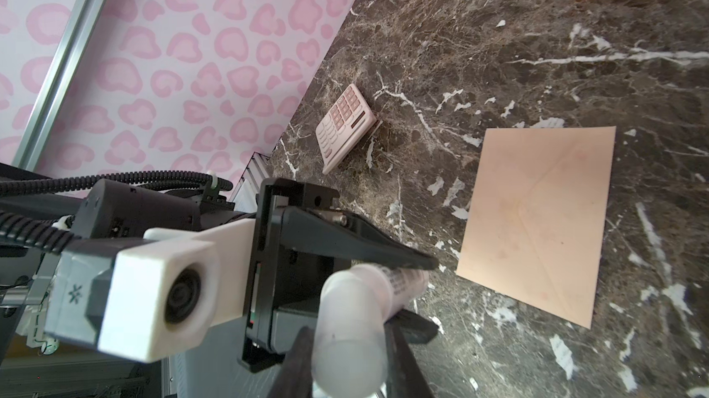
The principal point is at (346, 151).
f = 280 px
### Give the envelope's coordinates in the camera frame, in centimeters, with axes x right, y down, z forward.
(17.3, 8.3, 26.4)

